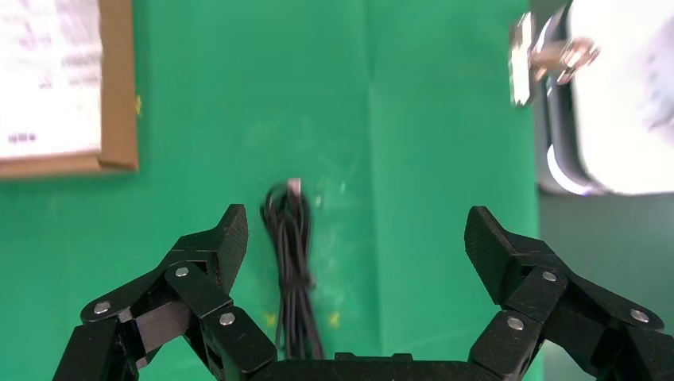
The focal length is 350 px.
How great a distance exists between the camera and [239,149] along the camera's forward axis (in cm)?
35.0

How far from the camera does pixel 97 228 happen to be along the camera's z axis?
0.360 m

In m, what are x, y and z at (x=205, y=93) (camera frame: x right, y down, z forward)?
(-0.136, -0.105, 0.355)

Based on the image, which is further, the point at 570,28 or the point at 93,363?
the point at 570,28

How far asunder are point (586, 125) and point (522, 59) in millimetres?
85

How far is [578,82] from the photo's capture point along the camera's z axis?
1.042 feet

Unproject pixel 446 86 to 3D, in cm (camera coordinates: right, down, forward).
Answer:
(10.5, -10.5, 33.4)

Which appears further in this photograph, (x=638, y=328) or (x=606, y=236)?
(x=606, y=236)

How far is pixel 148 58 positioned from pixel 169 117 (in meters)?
0.069

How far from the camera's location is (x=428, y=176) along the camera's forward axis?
33.2cm

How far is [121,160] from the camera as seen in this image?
1.119 feet

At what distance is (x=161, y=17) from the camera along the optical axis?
14.21 inches

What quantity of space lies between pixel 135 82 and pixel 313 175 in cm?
21.4

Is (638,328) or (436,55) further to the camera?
(436,55)

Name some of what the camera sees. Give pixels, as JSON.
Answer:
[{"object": "cable", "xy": [292, 263]}]

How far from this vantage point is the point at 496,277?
128 mm

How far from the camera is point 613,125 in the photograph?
0.315m

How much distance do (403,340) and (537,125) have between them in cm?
24.0
